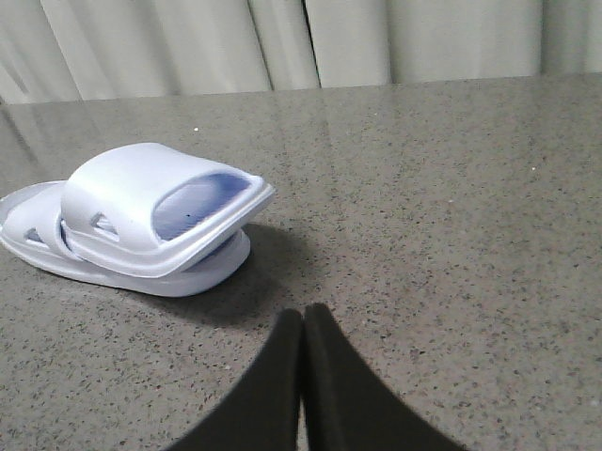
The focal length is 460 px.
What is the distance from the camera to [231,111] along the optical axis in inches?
24.35

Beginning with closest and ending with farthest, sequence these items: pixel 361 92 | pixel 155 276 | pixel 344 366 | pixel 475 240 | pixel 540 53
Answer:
pixel 344 366
pixel 155 276
pixel 475 240
pixel 540 53
pixel 361 92

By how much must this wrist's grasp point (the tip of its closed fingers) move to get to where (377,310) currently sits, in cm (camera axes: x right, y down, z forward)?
(4.3, 2.5, 16.0)

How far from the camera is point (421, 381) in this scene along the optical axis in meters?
0.232

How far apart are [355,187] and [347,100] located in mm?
210

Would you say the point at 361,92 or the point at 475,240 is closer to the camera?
the point at 475,240

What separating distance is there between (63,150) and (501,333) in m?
0.584

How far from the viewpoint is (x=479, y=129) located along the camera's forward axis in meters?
0.442

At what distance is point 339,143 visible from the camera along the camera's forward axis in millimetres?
475

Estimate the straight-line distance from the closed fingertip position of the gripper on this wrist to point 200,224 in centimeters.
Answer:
14.2

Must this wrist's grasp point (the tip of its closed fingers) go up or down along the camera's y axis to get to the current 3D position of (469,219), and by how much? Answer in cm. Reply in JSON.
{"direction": "up", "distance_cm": 2.9}

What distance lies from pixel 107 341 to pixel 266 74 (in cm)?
45.7

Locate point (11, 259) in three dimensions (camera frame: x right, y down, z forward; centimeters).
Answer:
(-25.8, 3.9, 40.9)

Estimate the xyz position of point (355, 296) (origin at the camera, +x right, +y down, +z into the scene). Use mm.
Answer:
(32, 51, 290)

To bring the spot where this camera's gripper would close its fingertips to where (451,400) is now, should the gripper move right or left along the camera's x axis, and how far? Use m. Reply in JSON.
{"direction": "right", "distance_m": 0.069}

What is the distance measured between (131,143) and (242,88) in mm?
182

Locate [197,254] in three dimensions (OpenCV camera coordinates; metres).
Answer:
(-0.057, 0.020, 0.244)

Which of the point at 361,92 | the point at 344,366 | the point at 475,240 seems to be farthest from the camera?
the point at 361,92

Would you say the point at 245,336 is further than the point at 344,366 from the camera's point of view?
Yes

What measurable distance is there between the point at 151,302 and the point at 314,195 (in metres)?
0.158

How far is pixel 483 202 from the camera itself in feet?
1.131

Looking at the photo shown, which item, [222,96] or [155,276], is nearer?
[155,276]

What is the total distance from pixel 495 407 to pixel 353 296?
10.2 cm

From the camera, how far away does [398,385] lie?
0.233 metres

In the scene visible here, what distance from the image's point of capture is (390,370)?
0.241m

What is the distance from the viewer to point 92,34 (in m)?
0.710

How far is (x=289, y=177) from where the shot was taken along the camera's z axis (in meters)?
0.437
